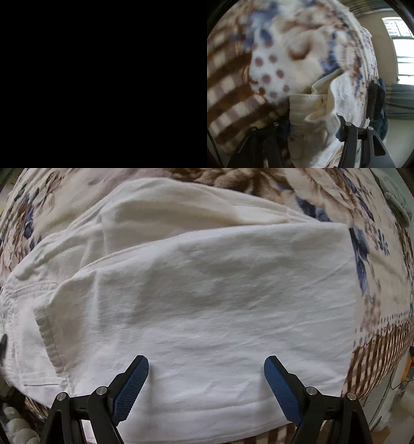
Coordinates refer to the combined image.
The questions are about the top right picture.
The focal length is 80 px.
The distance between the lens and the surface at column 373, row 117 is 0.376 m.
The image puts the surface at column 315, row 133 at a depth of 0.101 m.
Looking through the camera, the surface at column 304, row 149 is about 0.104 m away.
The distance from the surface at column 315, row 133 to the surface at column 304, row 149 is 0.041 m.
